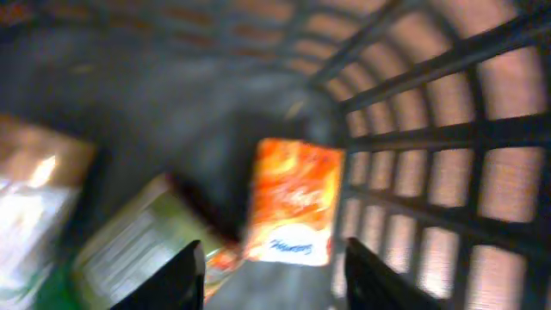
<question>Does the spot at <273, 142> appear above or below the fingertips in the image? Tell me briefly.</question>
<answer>The spot at <273, 142> appears above the fingertips in the image.</answer>
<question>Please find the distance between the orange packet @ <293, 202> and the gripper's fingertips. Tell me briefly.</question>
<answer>The orange packet @ <293, 202> is 7.7cm away.</answer>
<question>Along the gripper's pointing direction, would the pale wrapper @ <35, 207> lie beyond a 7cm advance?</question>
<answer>No</answer>
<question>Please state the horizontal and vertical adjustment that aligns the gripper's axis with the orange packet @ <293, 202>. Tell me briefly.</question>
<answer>You'd move 1.1cm to the right and 2.9cm down.</answer>
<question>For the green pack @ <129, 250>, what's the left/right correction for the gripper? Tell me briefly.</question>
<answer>Should be 6.3cm to the left.</answer>
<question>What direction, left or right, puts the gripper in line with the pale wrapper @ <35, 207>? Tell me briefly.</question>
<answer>For the pale wrapper @ <35, 207>, it's left.</answer>
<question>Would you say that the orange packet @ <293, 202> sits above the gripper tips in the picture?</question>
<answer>Yes.</answer>
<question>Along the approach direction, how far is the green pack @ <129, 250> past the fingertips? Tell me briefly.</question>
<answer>Looks like 1.9cm.</answer>
